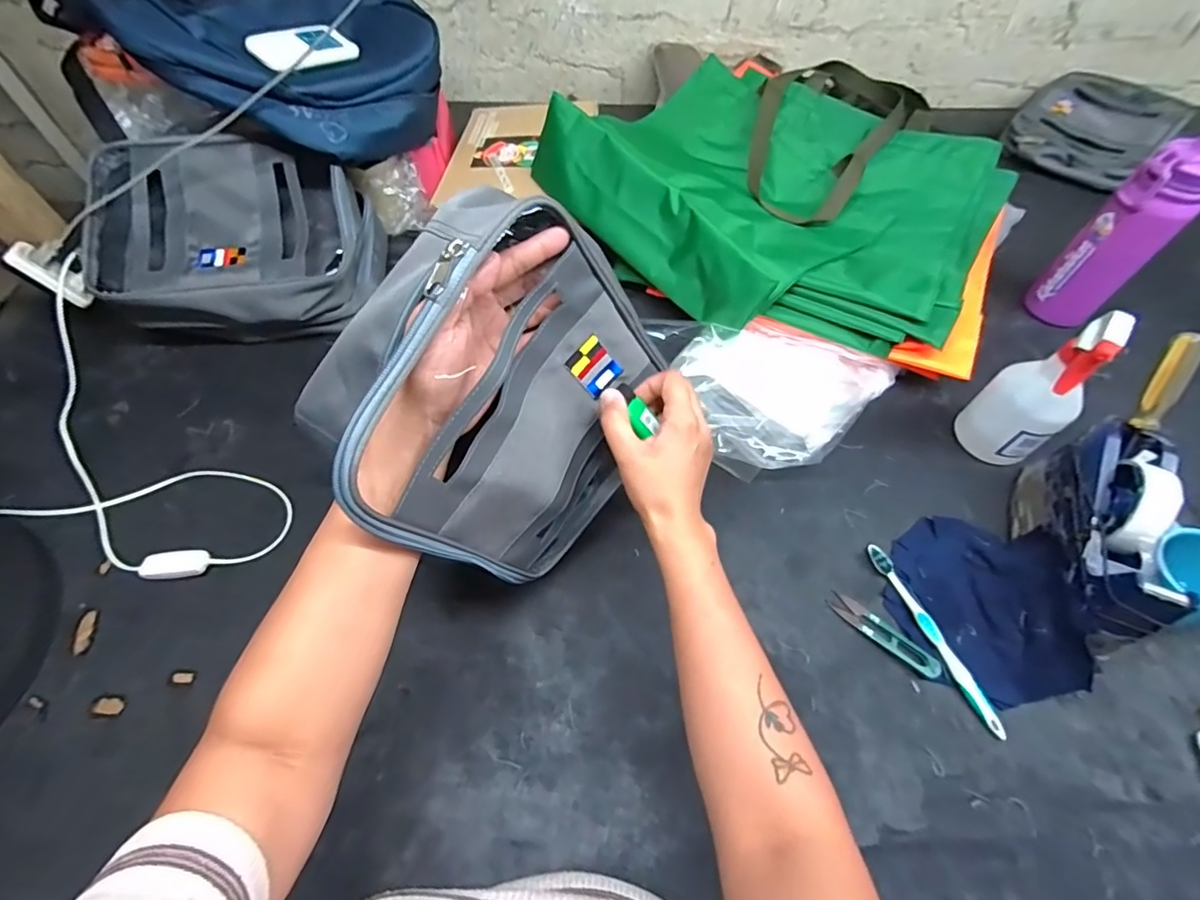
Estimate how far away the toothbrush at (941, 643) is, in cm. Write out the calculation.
Edges: (869, 543), (1005, 738)
Real size across the line of sight ≈ 21.9 cm
Size in pixels = √((1005 - 869)² + (738 - 543)²) = 238 px
Focal length ≈ 520 px
Depth = focal length · real size / size in pixels = 520 · 21.9 / 238 = 47.8 cm
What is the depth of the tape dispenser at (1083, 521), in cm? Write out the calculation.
Edges: (1117, 418), (1117, 641)
Real size across the line of sight ≈ 20.4 cm
Size in pixels = 641 - 418 = 223 px
Depth = focal length · real size / size in pixels = 520 · 20.4 / 223 = 47.6 cm
